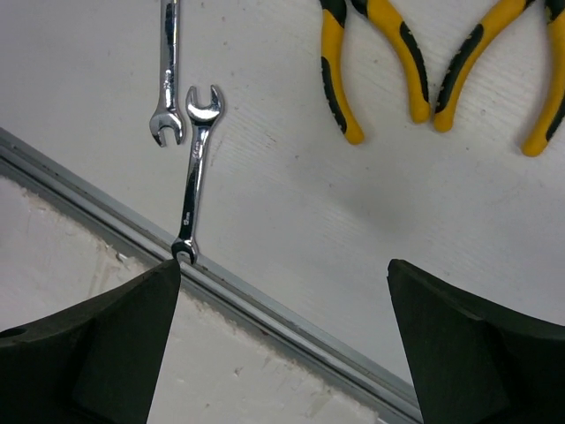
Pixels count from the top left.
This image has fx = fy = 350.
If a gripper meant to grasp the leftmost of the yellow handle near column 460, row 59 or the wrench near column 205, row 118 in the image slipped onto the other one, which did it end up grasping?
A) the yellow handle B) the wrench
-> A
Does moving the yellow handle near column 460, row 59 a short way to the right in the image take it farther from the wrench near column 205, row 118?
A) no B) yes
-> B
